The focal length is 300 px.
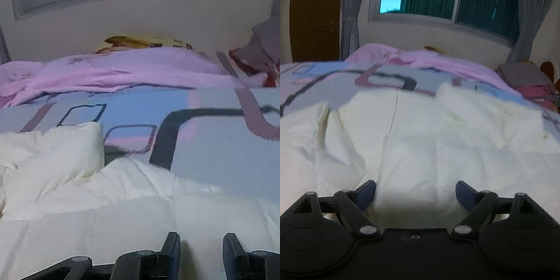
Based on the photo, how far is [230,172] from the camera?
11.09 inches

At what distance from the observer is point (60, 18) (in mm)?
1679

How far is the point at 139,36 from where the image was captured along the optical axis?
1.540 m

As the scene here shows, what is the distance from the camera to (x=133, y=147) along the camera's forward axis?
1.143ft

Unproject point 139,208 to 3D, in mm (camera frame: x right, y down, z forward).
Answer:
(-1, 44, 187)

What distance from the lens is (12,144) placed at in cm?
32.7

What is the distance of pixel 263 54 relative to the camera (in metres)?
1.287

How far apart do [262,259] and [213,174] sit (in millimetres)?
200

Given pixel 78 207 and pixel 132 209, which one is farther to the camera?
pixel 78 207

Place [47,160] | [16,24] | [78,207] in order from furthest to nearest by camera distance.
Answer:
[16,24]
[47,160]
[78,207]

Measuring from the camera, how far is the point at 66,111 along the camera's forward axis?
1.555 feet

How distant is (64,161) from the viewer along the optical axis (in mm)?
269

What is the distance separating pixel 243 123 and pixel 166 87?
0.266 metres

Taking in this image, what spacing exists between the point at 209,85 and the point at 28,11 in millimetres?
1567

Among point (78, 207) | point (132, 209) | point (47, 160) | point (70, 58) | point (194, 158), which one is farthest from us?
point (70, 58)

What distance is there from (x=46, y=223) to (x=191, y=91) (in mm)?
336

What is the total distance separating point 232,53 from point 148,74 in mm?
1099

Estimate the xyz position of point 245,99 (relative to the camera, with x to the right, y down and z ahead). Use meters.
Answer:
(0.153, -0.062, 0.414)

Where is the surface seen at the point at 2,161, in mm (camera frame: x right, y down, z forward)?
(-156, 20, 308)

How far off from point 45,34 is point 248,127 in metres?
1.698

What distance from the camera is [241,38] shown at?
163.7cm

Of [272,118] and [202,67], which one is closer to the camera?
[272,118]

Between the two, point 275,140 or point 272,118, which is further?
point 272,118
